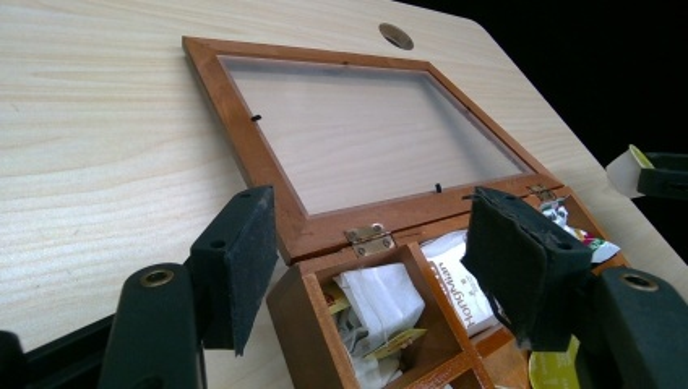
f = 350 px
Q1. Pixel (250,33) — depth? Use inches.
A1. 12.1 in.

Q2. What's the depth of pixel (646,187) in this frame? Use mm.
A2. 312 mm.

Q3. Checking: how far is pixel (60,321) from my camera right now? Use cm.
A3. 14.5 cm.

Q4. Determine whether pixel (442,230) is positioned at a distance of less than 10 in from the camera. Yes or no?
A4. Yes.

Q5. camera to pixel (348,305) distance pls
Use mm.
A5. 163 mm.

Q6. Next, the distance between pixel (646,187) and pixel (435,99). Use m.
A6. 0.204 m.

